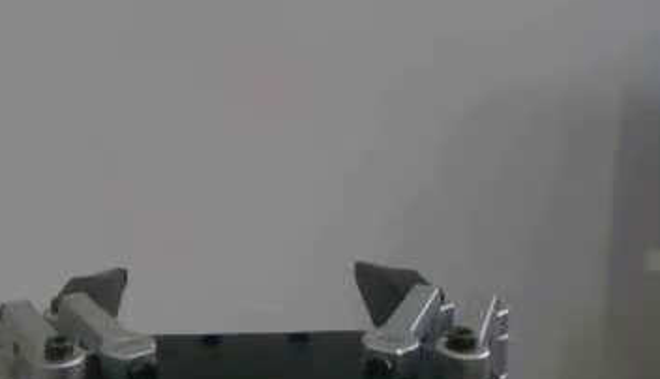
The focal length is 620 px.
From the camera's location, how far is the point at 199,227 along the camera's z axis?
1.629ft

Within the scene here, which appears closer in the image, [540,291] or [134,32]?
[134,32]

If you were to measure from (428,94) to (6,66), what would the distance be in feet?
1.143

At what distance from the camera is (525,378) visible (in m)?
0.600

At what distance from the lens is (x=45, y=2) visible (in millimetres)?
439

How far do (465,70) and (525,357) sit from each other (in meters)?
0.261

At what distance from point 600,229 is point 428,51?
9.12 inches

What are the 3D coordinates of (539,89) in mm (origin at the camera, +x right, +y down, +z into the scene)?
(184, -91, 588)

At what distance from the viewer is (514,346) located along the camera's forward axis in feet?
1.955

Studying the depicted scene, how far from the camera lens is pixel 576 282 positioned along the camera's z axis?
2.003 ft

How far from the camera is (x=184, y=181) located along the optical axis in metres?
0.489

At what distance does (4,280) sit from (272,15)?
299 mm

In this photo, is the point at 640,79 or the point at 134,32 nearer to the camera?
the point at 134,32

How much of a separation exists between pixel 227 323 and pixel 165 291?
0.188 feet

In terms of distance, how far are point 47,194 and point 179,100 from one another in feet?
0.414

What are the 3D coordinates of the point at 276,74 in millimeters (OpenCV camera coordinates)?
(-45, -95, 507)

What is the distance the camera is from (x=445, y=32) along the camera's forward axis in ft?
1.816

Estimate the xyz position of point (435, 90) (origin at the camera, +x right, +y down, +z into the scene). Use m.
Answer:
(0.089, -0.086, 0.555)

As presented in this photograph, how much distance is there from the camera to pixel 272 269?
51.9 centimetres

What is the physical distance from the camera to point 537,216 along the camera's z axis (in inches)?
23.40
